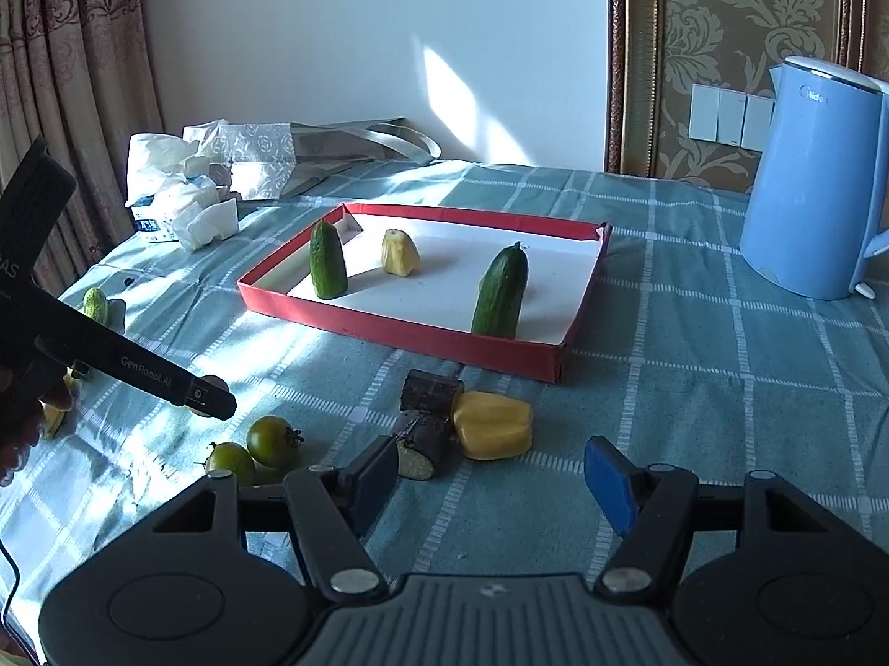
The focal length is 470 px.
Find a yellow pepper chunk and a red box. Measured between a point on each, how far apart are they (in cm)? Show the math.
Yellow pepper chunk: at (490, 423), depth ~ 27.5 cm
Red box: at (528, 359), depth ~ 31.6 cm
Difference in the image plane ~ 4.5 cm
Depth difference = 31.6 - 27.5 = 4.1 cm
Total distance = sqrt(difference in the image plane**2 + depth difference**2) = sqrt(4.5**2 + 4.1**2) = 6.1 cm
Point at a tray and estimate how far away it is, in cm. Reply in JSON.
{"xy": [573, 258], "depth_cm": 44.9}
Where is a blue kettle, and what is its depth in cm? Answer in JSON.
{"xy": [811, 235], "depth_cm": 36.7}
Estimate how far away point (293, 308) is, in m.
0.382
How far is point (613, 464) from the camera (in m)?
0.103
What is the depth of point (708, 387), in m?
0.312
